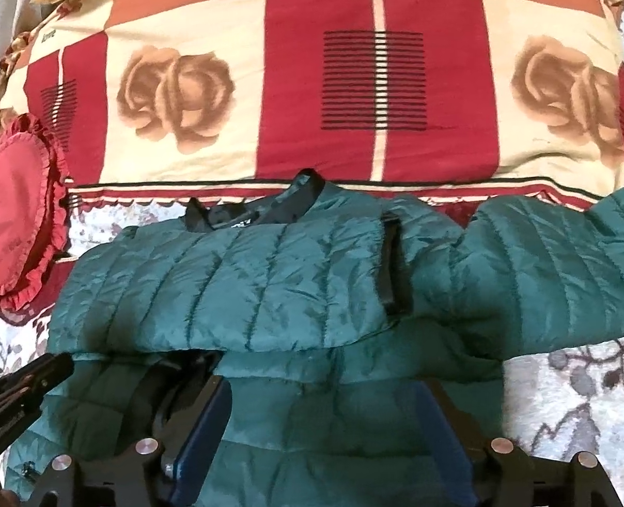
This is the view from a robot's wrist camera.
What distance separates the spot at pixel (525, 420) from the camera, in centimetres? 15.8 centimetres
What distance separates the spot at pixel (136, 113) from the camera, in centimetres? 39.3 centimetres
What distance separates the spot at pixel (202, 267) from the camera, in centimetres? 26.5 centimetres
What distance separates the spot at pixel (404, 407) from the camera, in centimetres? 16.1 centimetres
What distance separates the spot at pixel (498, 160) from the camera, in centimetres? 31.0 centimetres
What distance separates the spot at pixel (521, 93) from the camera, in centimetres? 28.5 centimetres
